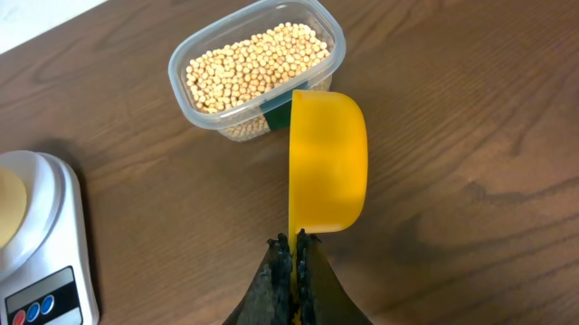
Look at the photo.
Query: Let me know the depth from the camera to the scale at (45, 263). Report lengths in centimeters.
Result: 27.3
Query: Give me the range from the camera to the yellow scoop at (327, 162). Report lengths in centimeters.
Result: 10.3
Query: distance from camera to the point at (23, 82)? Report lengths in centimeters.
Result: 43.8
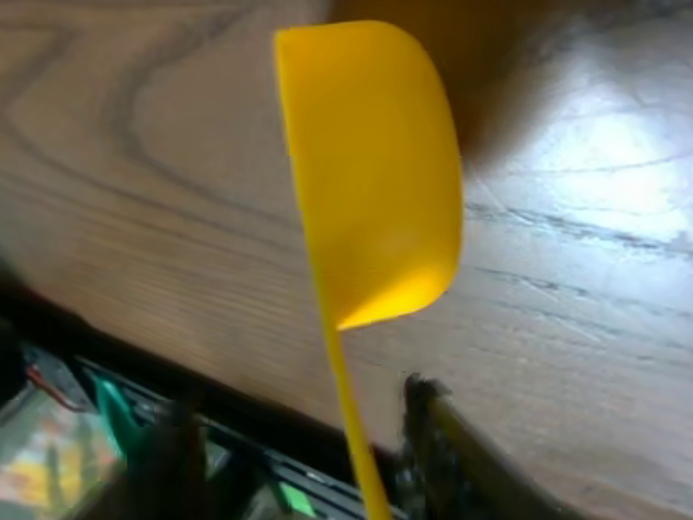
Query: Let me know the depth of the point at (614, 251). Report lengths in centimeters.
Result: 13.9
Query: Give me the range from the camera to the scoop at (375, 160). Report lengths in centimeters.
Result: 9.8
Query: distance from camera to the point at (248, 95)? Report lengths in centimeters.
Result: 16.3
